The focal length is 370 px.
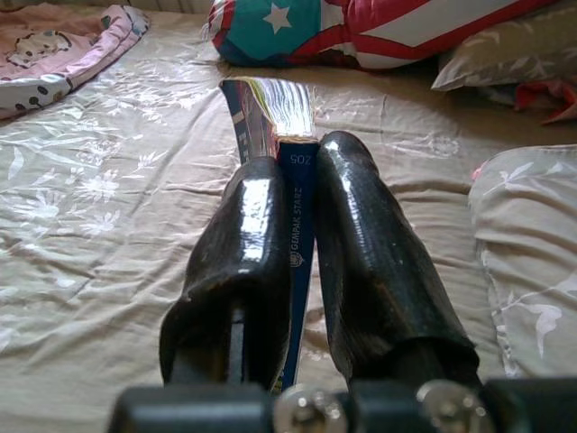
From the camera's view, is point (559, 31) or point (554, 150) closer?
point (554, 150)

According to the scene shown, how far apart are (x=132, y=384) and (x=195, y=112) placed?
0.605 metres

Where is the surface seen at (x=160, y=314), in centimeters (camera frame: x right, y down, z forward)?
(-16.4, 13.2, 46.7)

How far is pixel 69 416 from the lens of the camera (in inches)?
15.03

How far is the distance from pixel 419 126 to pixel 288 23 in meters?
0.421

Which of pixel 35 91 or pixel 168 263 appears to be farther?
pixel 35 91

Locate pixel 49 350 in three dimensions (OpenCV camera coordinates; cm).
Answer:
(-28.6, 16.6, 43.3)

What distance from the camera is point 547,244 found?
0.421 m

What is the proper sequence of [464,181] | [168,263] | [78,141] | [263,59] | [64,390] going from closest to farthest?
1. [64,390]
2. [168,263]
3. [464,181]
4. [78,141]
5. [263,59]

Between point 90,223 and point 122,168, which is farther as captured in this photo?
point 122,168

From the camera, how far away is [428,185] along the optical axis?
0.637 m

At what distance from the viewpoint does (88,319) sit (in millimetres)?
461

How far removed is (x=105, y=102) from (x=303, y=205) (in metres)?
0.935

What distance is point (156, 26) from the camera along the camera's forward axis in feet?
4.004

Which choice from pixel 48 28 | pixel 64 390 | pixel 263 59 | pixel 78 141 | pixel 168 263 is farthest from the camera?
pixel 48 28

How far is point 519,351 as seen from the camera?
0.377 meters

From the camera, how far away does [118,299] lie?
0.482 m

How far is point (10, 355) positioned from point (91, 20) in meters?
1.074

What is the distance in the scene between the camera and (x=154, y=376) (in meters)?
0.420

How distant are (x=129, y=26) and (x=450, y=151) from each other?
39.11 inches

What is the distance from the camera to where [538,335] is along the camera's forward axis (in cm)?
36.7

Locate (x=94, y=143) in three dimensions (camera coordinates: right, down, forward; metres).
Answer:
(-0.403, -0.146, 0.752)

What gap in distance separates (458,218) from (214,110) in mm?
572
